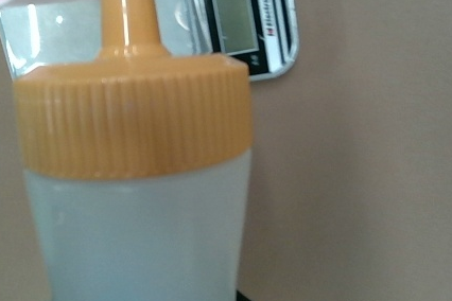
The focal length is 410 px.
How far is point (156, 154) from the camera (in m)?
0.089
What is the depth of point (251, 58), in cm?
24.3
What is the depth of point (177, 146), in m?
0.090
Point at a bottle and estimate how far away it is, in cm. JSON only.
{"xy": [135, 135], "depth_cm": 8.7}
